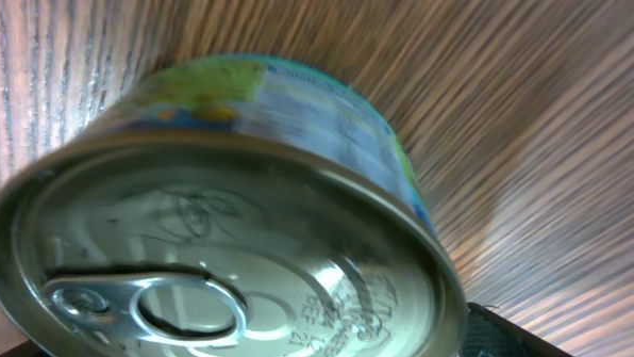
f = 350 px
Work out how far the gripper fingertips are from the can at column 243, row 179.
5.9 cm.
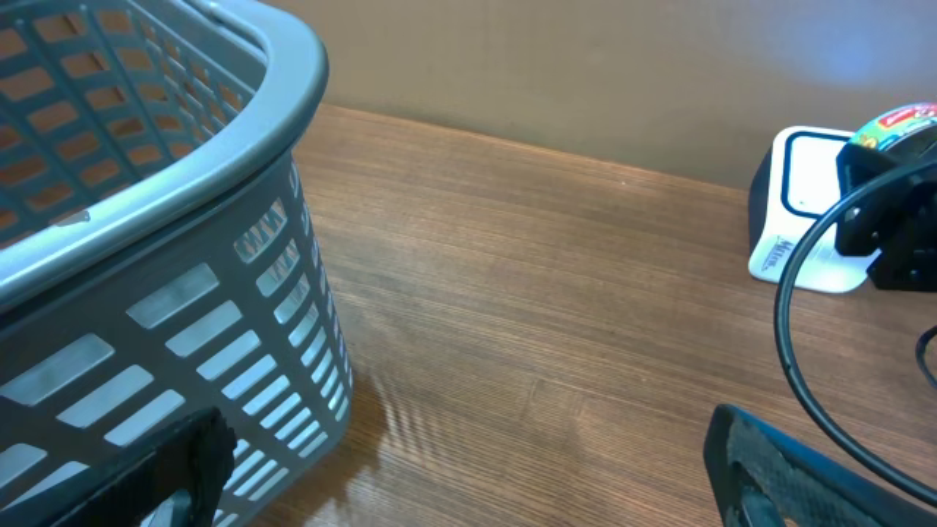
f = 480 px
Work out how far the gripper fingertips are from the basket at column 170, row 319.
11.9 cm.
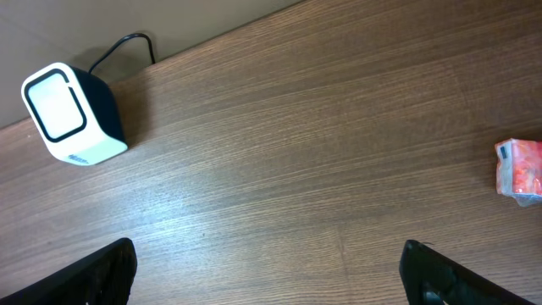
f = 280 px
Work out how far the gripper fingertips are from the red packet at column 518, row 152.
28.2 cm.
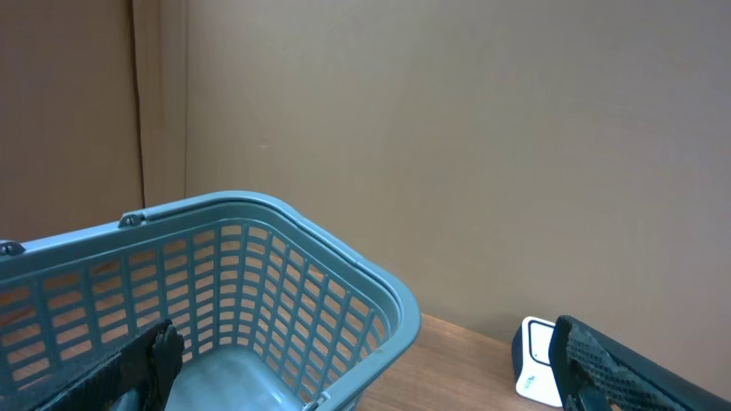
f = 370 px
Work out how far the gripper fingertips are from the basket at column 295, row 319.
40.8 cm.
